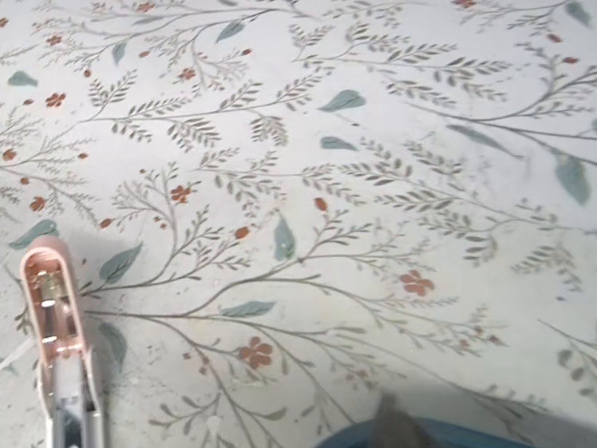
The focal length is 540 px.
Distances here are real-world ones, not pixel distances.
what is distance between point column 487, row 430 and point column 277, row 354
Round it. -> 9 centimeters
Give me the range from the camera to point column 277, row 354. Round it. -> 29 centimeters
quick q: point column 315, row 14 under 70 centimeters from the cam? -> yes
